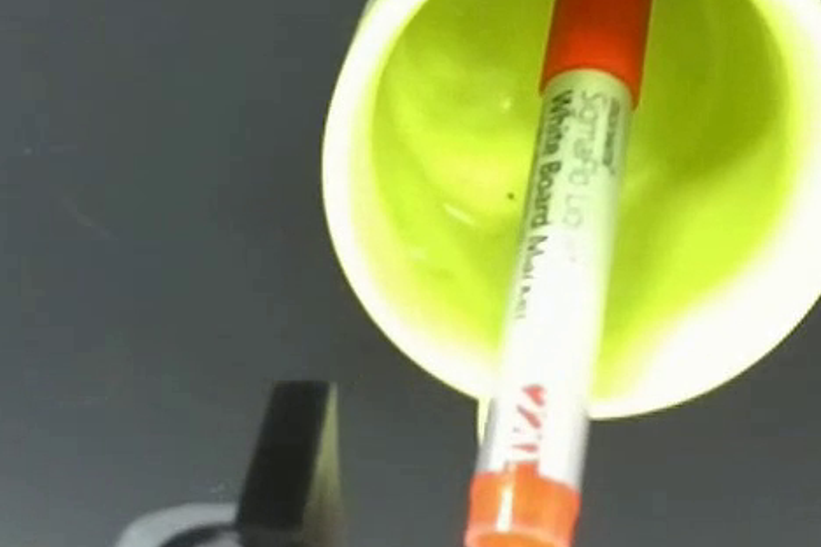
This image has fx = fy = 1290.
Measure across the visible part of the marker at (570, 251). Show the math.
True size: about 1.6 cm
Endpoints: (520, 244), (612, 257)
Apparent size = sqrt((612 - 520)^2 + (257 - 244)^2) = 93 px
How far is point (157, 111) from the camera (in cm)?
29.6
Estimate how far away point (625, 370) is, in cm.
22.1
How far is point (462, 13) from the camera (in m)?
0.28
